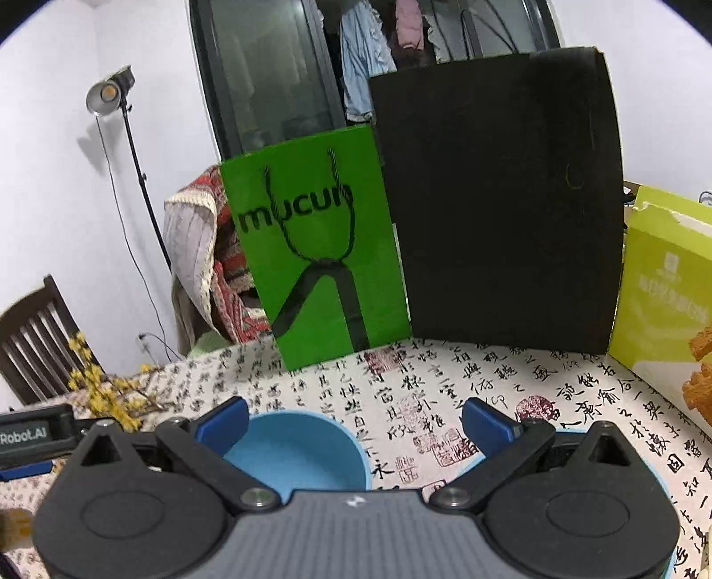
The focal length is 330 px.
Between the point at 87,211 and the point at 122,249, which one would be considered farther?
the point at 122,249

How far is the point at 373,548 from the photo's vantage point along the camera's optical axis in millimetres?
43

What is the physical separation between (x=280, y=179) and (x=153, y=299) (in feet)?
5.611

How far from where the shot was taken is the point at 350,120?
2159mm

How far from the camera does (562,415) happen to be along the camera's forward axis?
275 mm

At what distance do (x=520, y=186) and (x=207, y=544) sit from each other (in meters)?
0.358

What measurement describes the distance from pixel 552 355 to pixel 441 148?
27.4 centimetres

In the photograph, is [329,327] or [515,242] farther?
[329,327]

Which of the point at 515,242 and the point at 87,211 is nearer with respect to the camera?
the point at 515,242

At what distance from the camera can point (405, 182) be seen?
13.66 inches

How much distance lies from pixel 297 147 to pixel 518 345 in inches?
13.88

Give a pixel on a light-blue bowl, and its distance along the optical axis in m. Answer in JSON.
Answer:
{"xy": [307, 450], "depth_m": 0.267}

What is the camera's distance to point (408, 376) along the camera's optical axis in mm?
389

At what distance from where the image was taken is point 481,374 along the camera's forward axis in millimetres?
359

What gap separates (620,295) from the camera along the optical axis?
0.283 m

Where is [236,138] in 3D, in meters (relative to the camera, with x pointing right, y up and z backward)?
(-0.679, 1.031, -1.575)

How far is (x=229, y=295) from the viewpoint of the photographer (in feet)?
2.742

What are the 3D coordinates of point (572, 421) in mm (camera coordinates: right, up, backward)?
(211, -99, -265)

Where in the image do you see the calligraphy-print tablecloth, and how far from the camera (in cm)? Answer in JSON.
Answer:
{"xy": [445, 401], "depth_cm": 33.8}
